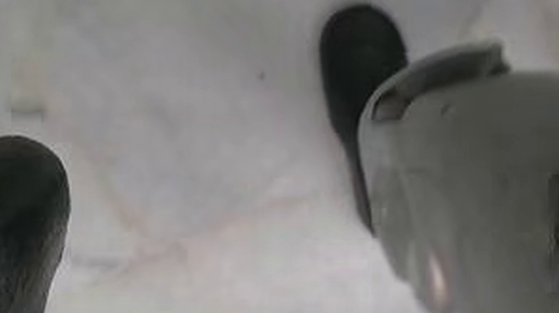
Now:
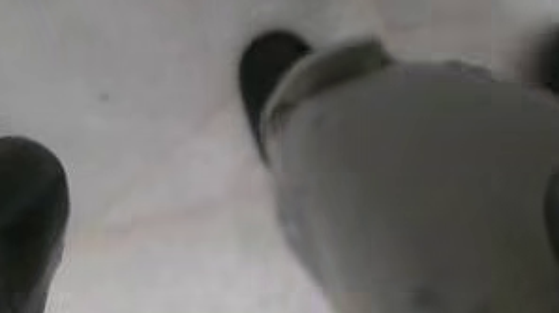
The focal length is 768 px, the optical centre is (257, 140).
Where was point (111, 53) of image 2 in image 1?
[269, 32]
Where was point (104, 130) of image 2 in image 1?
[264, 108]
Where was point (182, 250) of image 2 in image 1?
[342, 221]
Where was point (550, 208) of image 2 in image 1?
on the gripper
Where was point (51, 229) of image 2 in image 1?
on the gripper
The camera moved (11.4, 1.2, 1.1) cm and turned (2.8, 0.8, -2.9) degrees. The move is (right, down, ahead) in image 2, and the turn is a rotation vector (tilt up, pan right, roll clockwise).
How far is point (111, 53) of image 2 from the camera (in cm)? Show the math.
Same point in image 1: (269, 32)
Lens distortion: small
Without the rotation = (269, 32) rotated by (-2.8, -0.8, 2.9) degrees = (263, 71)
Shift in x = 263 - 111 = 152 px
Pixels from centre = 263 - 257 = 6 px
Depth = (focal length × move right - pixels from centre × move ahead) / shift = (768 × 11.4 - 6 × 1.1) / 152 = (8755.2 - 6.6) / 152 = 8748.6 / 152 = 57.6 cm
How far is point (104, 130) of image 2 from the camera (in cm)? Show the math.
Same point in image 1: (264, 108)
Lens distortion: small
Without the rotation = (264, 108) rotated by (-2.8, -0.8, 2.9) degrees = (254, 146)
Shift in x = 254 - 104 = 150 px
Pixels from centre = 254 - 257 = -3 px
Depth = (focal length × move right - pixels from centre × move ahead) / shift = (768 × 11.4 - (-3) × 1.1) / 150 = (8755.2 - (-3.3)) / 150 = 8758.5 / 150 = 58.4 cm
